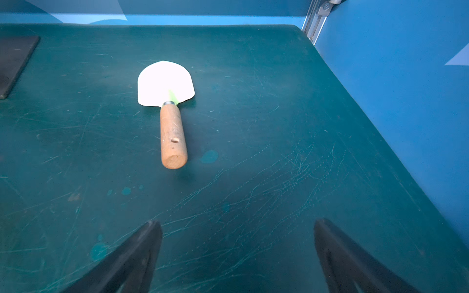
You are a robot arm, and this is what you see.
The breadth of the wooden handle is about 2.5 cm.
